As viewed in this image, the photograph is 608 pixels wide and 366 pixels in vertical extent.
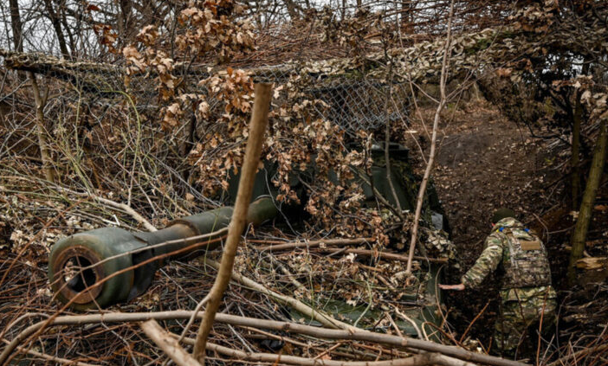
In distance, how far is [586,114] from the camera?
7282 mm

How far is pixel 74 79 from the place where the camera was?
559cm

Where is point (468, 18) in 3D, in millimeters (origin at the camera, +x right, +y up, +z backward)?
(2003, 2011, -5543)

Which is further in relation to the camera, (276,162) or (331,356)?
(276,162)

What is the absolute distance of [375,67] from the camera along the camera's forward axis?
531 cm

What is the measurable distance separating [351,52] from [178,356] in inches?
196

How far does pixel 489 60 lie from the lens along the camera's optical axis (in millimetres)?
5002

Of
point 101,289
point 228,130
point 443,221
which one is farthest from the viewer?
point 443,221

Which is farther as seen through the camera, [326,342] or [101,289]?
[326,342]

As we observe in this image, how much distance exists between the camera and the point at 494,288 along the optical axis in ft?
23.2

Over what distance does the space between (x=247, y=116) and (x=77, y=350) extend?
2.19 metres

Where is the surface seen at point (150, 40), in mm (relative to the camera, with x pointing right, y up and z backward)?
(-1401, 1302, -4074)

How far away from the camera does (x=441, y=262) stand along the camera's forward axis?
4.79 metres

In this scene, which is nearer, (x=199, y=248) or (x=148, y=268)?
(x=148, y=268)

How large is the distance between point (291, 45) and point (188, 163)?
8.26 feet

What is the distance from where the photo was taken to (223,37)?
4064mm

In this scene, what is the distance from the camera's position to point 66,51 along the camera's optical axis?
8187 mm

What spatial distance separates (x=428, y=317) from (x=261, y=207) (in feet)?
5.84

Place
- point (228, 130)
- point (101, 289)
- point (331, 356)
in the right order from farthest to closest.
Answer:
point (228, 130)
point (331, 356)
point (101, 289)

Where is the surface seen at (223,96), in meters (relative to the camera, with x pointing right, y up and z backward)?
(-0.68, 0.74, -3.82)

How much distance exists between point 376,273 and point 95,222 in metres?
2.41

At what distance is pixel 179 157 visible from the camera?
4871 mm

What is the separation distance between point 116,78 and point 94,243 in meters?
3.96
